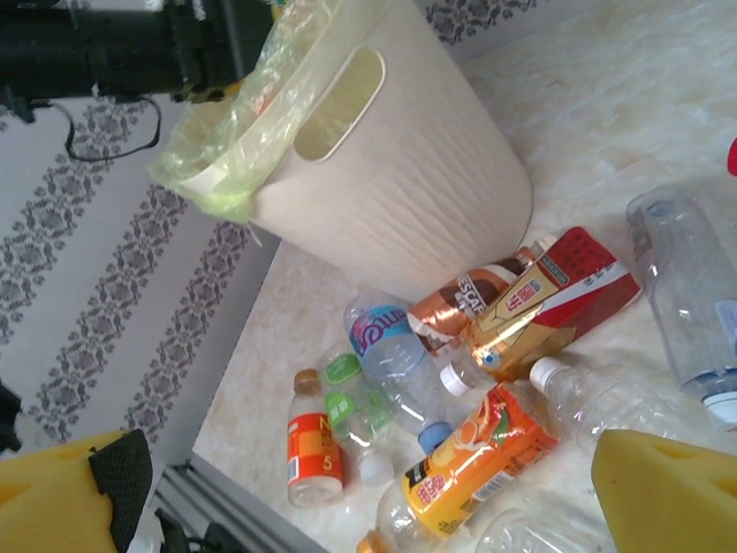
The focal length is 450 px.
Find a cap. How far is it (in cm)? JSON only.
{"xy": [435, 432], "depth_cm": 40.4}
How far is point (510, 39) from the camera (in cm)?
64.3
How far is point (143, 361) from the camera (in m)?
0.771
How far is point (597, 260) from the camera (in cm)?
34.5
